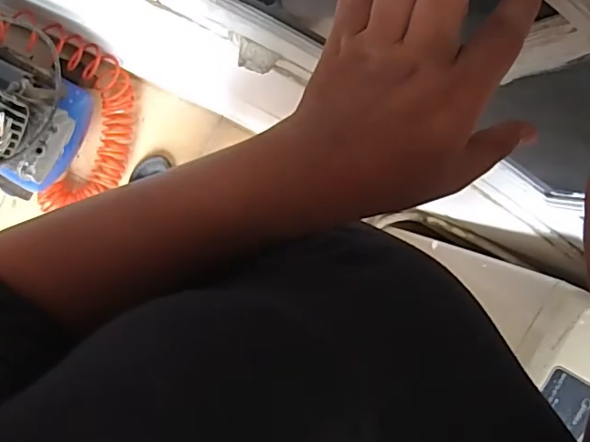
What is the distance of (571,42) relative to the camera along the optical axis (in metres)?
0.273

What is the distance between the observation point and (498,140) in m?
0.282

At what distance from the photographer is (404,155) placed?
0.858ft

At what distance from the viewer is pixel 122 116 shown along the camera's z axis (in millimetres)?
1222

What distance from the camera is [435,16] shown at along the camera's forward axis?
22.8 centimetres

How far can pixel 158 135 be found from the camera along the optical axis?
1254 mm

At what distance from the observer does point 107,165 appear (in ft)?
4.078
